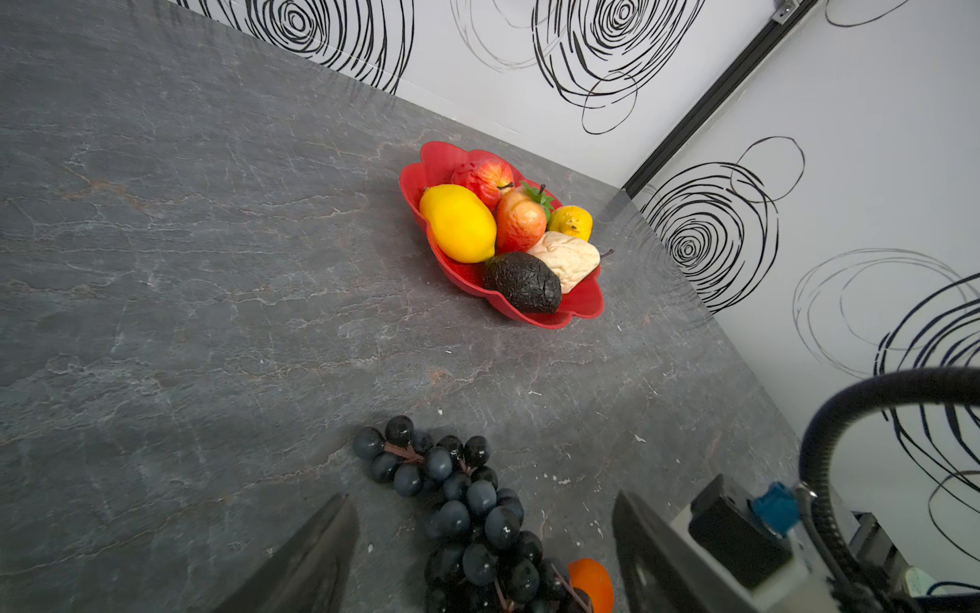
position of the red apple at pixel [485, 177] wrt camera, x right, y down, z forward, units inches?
[-0.1, -5.2, 14.2]

